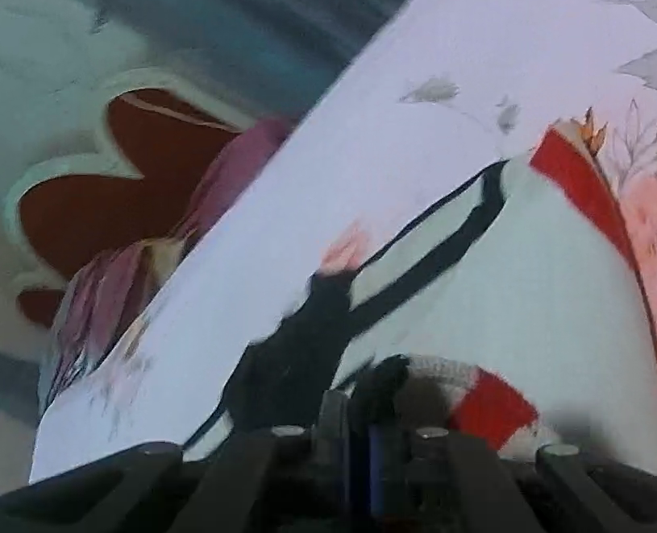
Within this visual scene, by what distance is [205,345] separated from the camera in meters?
0.535

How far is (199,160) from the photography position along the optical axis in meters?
1.787

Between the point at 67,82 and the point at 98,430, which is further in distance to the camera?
the point at 67,82

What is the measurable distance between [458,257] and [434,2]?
0.815ft

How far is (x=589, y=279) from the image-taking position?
201 millimetres

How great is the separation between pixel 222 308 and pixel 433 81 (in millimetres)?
278

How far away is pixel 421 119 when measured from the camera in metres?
0.377

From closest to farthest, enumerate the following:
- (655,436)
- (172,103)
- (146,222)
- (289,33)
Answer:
(655,436) → (289,33) → (172,103) → (146,222)

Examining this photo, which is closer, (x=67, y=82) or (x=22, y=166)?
(x=67, y=82)

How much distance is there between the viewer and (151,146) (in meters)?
1.756

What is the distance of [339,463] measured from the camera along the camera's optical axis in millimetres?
99

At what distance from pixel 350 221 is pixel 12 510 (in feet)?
1.142

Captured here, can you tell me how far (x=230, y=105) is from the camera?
1658 millimetres

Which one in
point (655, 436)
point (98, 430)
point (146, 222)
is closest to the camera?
point (655, 436)

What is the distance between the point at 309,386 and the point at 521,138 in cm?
18.6

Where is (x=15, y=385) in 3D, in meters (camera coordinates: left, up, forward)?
(1.241, -0.468, 2.117)

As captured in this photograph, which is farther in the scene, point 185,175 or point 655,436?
point 185,175

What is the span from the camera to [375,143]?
41.9cm

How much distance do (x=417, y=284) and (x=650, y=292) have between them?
130 millimetres

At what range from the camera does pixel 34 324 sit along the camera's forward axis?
7.791ft

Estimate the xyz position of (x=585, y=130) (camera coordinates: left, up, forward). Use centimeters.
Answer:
(-11.6, 6.2, 25.0)

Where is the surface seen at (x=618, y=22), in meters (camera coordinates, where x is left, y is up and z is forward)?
(-0.141, 0.121, 0.253)

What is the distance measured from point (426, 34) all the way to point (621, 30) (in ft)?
0.635
